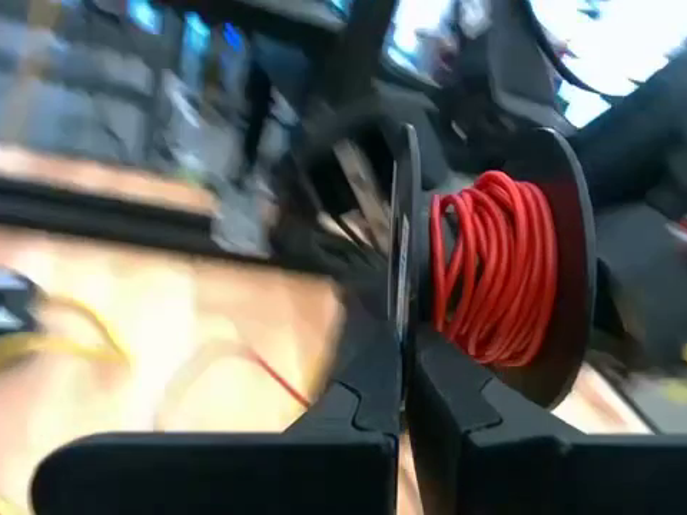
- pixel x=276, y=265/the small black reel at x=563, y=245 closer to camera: the small black reel at x=563, y=245
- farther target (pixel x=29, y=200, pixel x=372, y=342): pixel x=29, y=200
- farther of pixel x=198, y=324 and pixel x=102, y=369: pixel x=198, y=324
